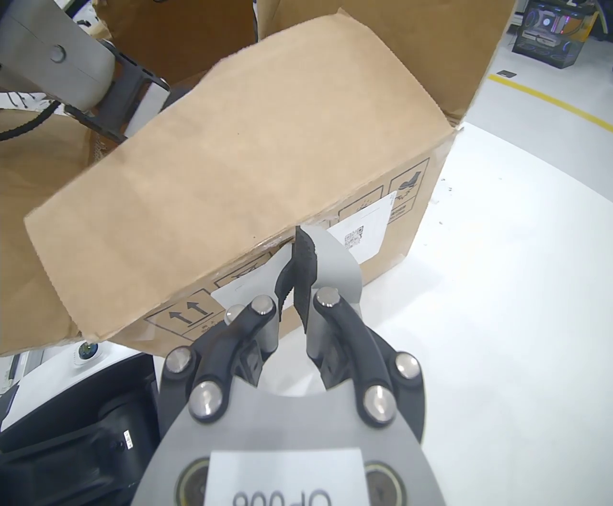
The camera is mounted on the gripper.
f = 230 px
farthest of the spot at pixel x=439, y=474 and the box near x=268, y=153: The spot at pixel x=439, y=474.
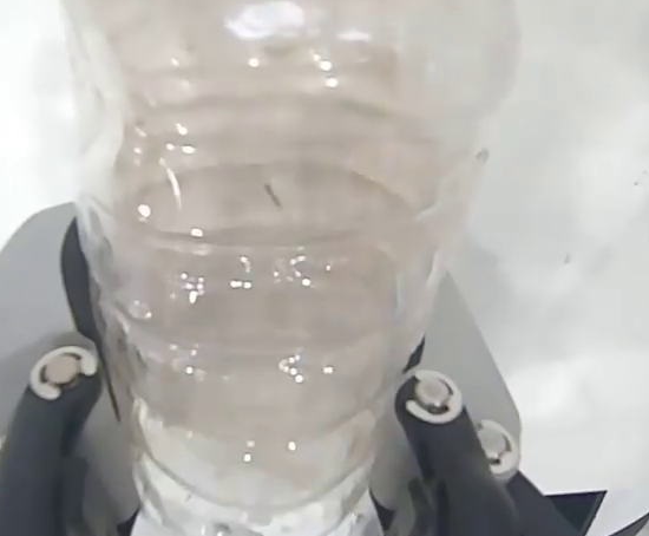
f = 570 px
farthest of the spot at pixel x=300, y=528 and the spot at pixel x=510, y=125: The spot at pixel x=510, y=125.
